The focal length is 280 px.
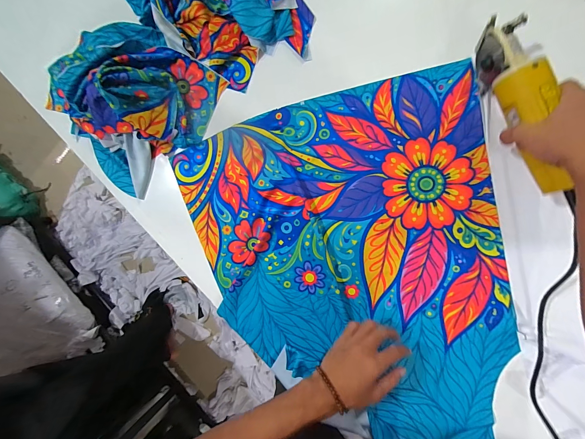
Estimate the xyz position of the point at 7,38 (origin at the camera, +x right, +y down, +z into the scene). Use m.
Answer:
(-0.591, -0.375, 0.570)

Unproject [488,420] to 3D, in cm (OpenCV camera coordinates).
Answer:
(31.1, 31.9, 43.9)

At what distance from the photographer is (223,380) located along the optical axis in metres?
1.365

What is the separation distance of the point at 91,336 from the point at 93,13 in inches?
49.85

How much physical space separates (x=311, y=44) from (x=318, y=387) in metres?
0.552

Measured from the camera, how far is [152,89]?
0.488 meters

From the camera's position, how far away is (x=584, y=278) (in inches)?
11.08

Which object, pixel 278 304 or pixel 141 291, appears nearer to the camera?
pixel 278 304

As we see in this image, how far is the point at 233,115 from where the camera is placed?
1.682ft

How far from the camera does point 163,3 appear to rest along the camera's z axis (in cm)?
49.4

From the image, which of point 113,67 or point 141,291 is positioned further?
point 141,291

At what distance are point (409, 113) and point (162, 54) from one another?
0.438 m

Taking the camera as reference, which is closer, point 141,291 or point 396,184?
point 396,184

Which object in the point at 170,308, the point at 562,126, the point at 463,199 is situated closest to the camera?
the point at 562,126

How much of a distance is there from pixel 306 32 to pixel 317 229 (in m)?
0.346

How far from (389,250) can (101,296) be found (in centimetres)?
145.1

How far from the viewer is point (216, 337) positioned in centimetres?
134.3

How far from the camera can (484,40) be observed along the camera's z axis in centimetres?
40.2

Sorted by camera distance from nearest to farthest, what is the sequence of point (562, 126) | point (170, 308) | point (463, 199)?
point (562, 126) → point (463, 199) → point (170, 308)

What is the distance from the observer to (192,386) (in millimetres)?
1383

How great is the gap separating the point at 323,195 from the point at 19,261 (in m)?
1.593

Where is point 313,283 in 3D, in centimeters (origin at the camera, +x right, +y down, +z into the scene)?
(3.7, 11.4, 49.1)

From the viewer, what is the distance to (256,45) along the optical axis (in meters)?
0.491
